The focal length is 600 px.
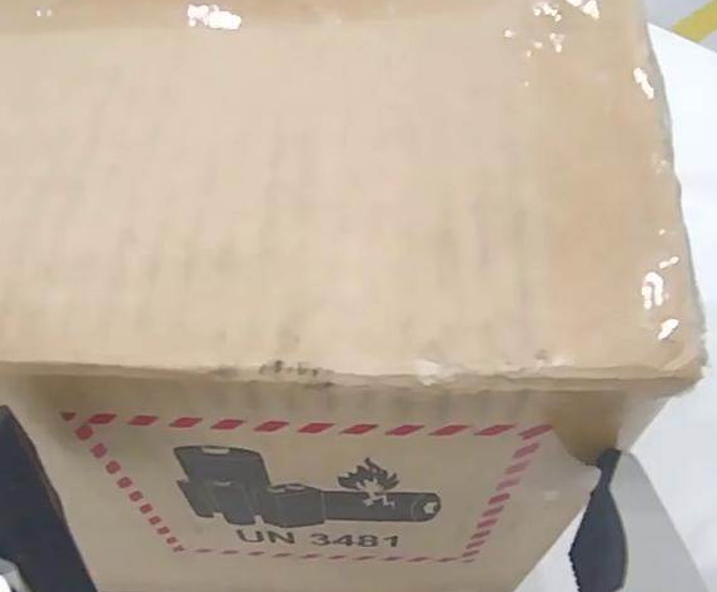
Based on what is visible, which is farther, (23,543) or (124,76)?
(124,76)

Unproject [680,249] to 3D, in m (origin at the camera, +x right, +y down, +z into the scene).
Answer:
(0.054, -0.007, 0.107)

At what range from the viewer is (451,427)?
11.0cm

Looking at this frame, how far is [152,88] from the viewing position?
132 millimetres

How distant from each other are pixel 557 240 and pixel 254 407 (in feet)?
0.198

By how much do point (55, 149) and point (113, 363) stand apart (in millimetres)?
51

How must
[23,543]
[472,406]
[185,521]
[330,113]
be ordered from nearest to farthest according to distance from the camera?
[23,543]
[472,406]
[330,113]
[185,521]

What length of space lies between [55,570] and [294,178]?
0.271 feet

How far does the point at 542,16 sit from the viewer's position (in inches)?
5.37

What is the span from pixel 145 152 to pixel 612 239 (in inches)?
3.48

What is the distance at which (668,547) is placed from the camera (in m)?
0.094

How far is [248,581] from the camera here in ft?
0.631

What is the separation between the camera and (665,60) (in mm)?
499

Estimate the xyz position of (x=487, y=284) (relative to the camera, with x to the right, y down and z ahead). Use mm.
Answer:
(22, -2, 106)

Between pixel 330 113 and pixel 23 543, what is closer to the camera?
pixel 23 543

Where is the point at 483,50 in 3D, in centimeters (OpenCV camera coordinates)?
(2.5, -4.8, 13.3)

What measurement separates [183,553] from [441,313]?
123 mm

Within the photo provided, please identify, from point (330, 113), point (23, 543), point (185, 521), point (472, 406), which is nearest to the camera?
point (23, 543)

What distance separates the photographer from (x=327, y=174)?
119 millimetres

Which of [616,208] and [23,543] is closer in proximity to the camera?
[23,543]

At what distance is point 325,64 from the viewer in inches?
5.27

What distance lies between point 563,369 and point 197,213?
0.232 feet

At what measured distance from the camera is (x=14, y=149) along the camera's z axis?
0.124 meters
